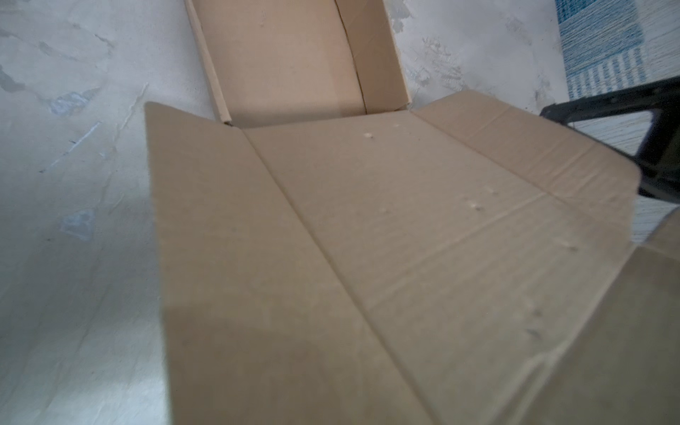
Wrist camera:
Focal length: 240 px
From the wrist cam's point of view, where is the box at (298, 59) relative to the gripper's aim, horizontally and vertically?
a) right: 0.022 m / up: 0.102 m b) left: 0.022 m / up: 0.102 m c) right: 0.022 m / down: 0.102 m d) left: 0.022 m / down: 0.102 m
b
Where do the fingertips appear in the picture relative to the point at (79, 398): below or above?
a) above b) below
a
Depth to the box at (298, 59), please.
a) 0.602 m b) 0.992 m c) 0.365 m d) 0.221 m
d
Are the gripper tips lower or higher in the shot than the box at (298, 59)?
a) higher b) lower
b
